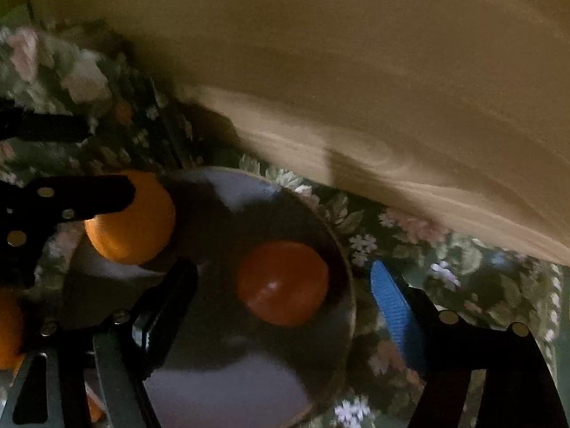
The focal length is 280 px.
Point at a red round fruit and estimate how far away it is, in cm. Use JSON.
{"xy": [282, 283], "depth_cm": 13.5}
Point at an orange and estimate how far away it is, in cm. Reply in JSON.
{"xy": [132, 219], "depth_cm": 14.5}
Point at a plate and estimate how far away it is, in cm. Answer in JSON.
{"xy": [225, 387], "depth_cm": 12.8}
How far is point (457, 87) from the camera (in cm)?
14.2
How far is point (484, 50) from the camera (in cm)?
11.6
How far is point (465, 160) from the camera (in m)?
0.174
